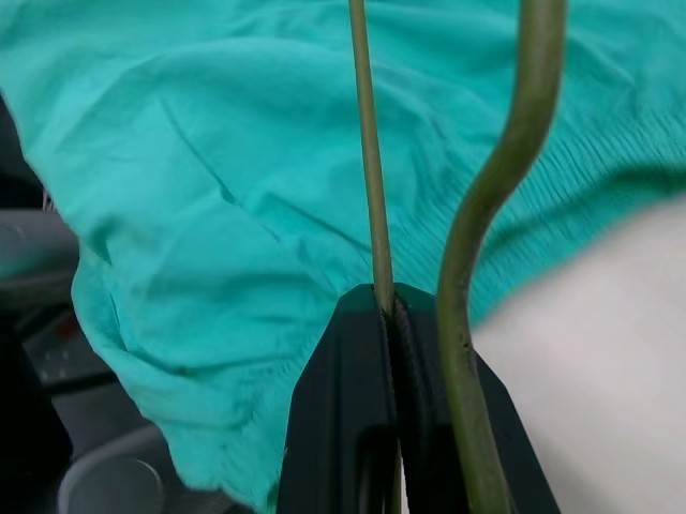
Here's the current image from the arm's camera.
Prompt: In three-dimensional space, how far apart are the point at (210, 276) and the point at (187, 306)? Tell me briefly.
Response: Around 0.017 meters.

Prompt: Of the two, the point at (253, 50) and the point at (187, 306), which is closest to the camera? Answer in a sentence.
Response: The point at (187, 306) is nearer the lens.

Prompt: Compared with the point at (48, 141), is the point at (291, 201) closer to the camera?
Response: Yes

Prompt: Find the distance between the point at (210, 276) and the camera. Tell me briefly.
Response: Maybe 0.161 meters.

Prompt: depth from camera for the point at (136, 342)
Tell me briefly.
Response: 0.177 meters.

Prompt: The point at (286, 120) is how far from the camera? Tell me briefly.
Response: Maybe 0.182 meters.

